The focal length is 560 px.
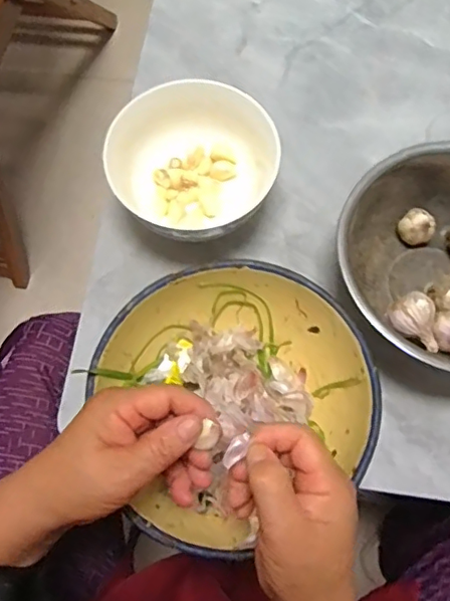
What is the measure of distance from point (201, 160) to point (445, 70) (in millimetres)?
267

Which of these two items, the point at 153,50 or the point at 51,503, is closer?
the point at 51,503

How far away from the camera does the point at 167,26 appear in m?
0.593

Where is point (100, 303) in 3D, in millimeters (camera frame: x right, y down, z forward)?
(-111, 2, 497)

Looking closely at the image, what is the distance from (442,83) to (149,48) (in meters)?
0.297

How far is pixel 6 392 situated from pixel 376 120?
0.423m

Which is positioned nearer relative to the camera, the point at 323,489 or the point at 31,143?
the point at 323,489

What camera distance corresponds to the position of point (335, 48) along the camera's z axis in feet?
1.902

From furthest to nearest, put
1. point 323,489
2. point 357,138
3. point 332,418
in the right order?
1. point 357,138
2. point 332,418
3. point 323,489

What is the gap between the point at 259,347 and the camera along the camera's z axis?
442 mm

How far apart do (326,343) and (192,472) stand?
0.150 metres

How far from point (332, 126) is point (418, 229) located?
139 mm

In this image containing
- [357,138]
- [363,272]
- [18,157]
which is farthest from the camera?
[18,157]

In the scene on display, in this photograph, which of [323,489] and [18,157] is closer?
[323,489]

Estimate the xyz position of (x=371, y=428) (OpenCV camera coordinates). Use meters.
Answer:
(0.096, 0.084, 0.374)

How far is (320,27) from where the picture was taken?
590mm

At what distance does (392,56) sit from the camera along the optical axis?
0.574 m

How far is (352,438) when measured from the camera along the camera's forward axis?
395mm

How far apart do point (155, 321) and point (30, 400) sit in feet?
0.427

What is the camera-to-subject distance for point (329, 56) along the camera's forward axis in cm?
57.6

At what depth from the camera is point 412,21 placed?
594 mm

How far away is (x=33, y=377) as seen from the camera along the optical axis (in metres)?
0.466

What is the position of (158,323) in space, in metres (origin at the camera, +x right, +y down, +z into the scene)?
(-0.052, 0.017, 0.430)
